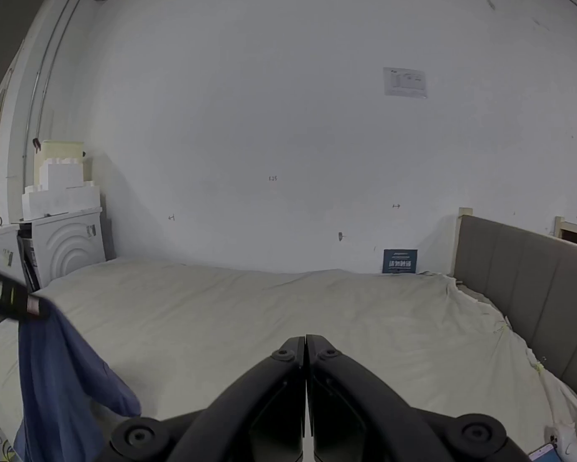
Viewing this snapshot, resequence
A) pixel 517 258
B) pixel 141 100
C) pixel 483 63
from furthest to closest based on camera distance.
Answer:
1. pixel 141 100
2. pixel 483 63
3. pixel 517 258

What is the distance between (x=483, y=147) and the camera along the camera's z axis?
90.5 centimetres

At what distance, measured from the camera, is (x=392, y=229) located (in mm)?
1090

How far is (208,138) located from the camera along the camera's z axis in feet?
3.953

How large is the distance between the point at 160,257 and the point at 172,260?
0.104 meters

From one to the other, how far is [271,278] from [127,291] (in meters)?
0.659

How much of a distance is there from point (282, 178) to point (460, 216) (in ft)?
2.942

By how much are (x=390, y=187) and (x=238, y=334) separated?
3.011 ft

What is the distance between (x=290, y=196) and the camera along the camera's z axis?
3.830 ft

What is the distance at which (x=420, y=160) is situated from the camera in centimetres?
100.2

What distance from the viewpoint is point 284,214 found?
1.189m

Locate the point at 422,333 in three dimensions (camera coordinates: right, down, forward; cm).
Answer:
(37.3, 29.1, 55.7)

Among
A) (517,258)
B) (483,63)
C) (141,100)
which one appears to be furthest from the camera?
(141,100)

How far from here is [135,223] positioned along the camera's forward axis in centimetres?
140.8

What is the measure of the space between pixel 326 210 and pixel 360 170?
0.257m

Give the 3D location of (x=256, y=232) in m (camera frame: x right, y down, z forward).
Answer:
(-0.165, 0.005, 1.234)

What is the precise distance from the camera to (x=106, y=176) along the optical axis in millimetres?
1415

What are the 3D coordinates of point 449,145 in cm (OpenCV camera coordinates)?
(79.2, -43.4, 95.3)

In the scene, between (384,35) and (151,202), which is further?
(151,202)

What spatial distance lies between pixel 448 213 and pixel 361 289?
0.622 meters

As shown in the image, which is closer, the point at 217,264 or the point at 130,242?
the point at 217,264

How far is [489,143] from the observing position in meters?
0.890

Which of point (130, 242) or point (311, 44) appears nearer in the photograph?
point (311, 44)
